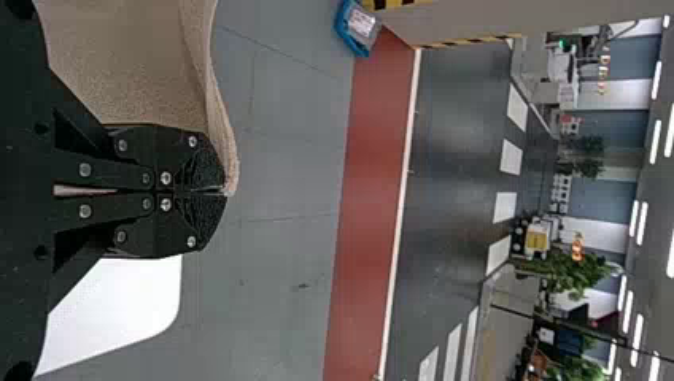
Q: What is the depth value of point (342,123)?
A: 2.155 m
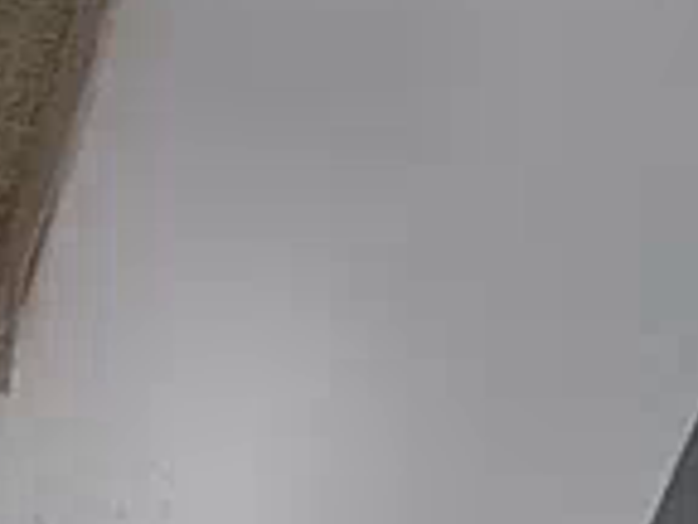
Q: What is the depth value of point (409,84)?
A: 0.334 m
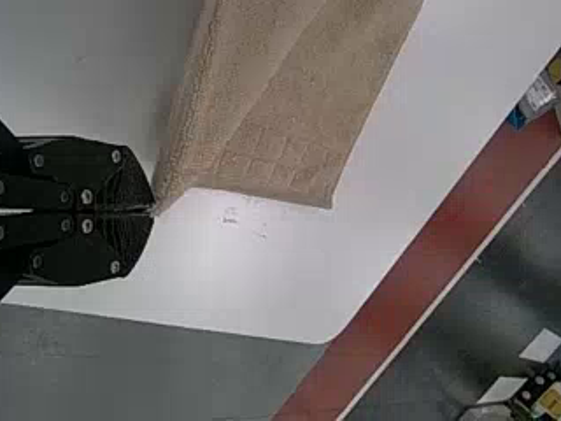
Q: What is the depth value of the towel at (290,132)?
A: 0.362 m
